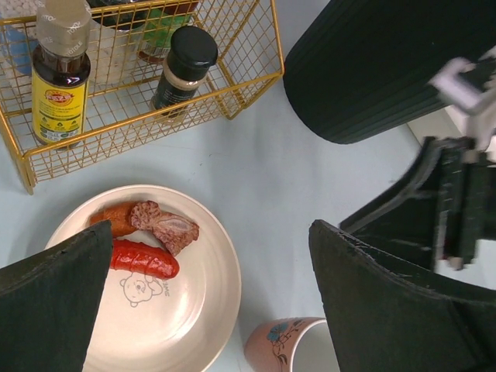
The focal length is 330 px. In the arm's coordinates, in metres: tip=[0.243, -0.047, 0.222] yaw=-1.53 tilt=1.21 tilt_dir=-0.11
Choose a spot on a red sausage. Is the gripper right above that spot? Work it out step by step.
Red sausage: pixel (137, 257)
Going straight down, the gripper lands at: (135, 263)
Offset right in the image ~ 0.001 m
Offset up in the image ~ 0.006 m
Image right, in the arm's axes = (cos(yaw), sin(yaw)) = (cos(-1.53), sin(-1.53)) = (0.041, -0.999)
Image up, in the arm's axes = (-sin(yaw), cos(yaw)) = (0.999, 0.041)
Move = offset right * image right + offset up * image up = 0.001 * (0.041, -0.999) + 0.006 * (0.999, 0.041) = (0.006, -0.001) m
New position = tip + move = (0.243, -0.047) + (0.006, -0.001) = (0.249, -0.048) m
Distance to move = sqrt(0.006**2 + (-0.001)**2) = 0.006 m
Lined up (within 0.02 m)? 0.006 < 0.02, so yes
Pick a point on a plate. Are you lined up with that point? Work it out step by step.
Plate: pixel (167, 319)
Going straight down, the gripper lands at: (135, 263)
Offset right in the image ~ 0.040 m
Offset up in the image ~ -0.053 m
Image right, in the arm's axes = (cos(yaw), sin(yaw)) = (cos(-1.53), sin(-1.53)) = (0.041, -0.999)
Image up, in the arm's axes = (-sin(yaw), cos(yaw)) = (0.999, 0.041)
Move = offset right * image right + offset up * image up = 0.040 * (0.041, -0.999) + (-0.053) * (0.999, 0.041) = (-0.051, -0.042) m
New position = tip + move = (0.243, -0.047) + (-0.051, -0.042) = (0.192, -0.089) m
Distance to move = sqrt((-0.051)**2 + (-0.042)**2) = 0.066 m
Lined up (within 0.02 m)? 0.066 >= 0.02, so no
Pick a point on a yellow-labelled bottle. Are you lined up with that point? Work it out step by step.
Yellow-labelled bottle: pixel (60, 58)
Going straight down, the gripper lands at: (135, 263)
Offset right in the image ~ -0.078 m
Offset up in the image ~ 0.110 m
Image right, in the arm's axes = (cos(yaw), sin(yaw)) = (cos(-1.53), sin(-1.53)) = (0.041, -0.999)
Image up, in the arm's axes = (-sin(yaw), cos(yaw)) = (0.999, 0.041)
Move = offset right * image right + offset up * image up = -0.078 * (0.041, -0.999) + 0.110 * (0.999, 0.041) = (0.107, 0.082) m
New position = tip + move = (0.243, -0.047) + (0.107, 0.082) = (0.350, 0.035) m
Distance to move = sqrt(0.107**2 + 0.082**2) = 0.135 m
Lined up (within 0.02 m)? 0.135 >= 0.02, so no
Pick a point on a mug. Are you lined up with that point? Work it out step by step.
Mug: pixel (290, 342)
Going straight down, the gripper lands at: (135, 263)
Offset right in the image ~ 0.124 m
Offset up in the image ~ -0.068 m
Image right, in the arm's axes = (cos(yaw), sin(yaw)) = (cos(-1.53), sin(-1.53)) = (0.041, -0.999)
Image up, in the arm's axes = (-sin(yaw), cos(yaw)) = (0.999, 0.041)
Move = offset right * image right + offset up * image up = 0.124 * (0.041, -0.999) + (-0.068) * (0.999, 0.041) = (-0.063, -0.127) m
New position = tip + move = (0.243, -0.047) + (-0.063, -0.127) = (0.180, -0.174) m
Distance to move = sqrt((-0.063)**2 + (-0.127)**2) = 0.142 m
Lined up (within 0.02 m)? 0.142 >= 0.02, so no
